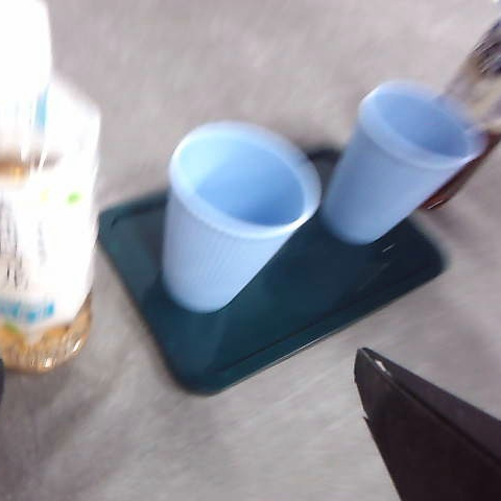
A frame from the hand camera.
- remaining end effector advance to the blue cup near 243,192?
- 21.4 cm.
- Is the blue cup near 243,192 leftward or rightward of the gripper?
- Right.
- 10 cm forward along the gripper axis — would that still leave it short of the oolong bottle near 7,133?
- No.
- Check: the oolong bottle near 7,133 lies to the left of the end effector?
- Yes.
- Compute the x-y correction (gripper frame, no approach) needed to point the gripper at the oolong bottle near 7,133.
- Left 6.1 cm / up 5.2 cm.
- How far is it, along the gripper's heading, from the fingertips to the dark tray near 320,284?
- 24.3 cm.
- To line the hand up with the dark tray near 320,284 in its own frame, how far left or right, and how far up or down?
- Right 11.1 cm / down 8.8 cm.
